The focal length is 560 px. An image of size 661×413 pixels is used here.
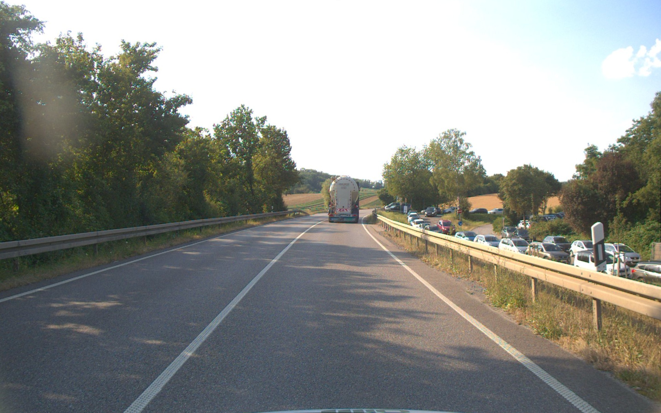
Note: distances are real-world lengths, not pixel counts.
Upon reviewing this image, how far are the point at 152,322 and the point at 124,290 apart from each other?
2.95 meters

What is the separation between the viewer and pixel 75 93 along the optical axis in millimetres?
16336

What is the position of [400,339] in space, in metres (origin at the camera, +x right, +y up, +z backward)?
(0.77, -1.55, -6.65)

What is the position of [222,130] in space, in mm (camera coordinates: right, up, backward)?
(-11394, 6879, -55637)

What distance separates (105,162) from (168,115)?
3208 mm

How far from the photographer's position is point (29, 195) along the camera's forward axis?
59.1 feet

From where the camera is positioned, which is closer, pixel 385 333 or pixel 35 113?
pixel 385 333

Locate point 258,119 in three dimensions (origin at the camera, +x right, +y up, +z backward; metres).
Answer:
(-8.35, 8.60, -59.99)

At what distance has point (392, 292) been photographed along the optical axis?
1038cm

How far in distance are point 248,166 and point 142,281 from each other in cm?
4569

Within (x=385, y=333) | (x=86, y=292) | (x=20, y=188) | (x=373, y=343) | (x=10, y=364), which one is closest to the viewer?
(x=10, y=364)

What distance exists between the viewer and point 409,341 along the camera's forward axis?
6558 millimetres

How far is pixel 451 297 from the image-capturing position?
991cm

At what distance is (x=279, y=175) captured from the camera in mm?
65550

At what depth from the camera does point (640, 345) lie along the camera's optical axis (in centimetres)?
627

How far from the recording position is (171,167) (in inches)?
1272

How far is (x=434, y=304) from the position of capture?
925 cm

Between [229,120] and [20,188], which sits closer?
[20,188]

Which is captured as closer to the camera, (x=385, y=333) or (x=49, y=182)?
(x=385, y=333)

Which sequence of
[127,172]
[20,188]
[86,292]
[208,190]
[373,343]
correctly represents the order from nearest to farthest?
[373,343] → [86,292] → [20,188] → [127,172] → [208,190]

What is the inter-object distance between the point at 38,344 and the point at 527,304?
645 centimetres

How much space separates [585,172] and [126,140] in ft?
182

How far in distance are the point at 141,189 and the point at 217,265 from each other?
14818 millimetres
